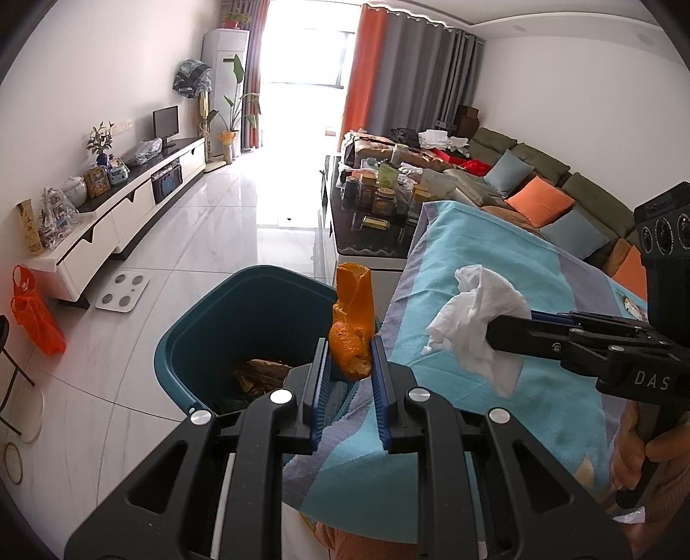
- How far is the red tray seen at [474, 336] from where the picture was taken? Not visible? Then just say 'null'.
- null
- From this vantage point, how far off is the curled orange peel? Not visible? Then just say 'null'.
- 0.12 m
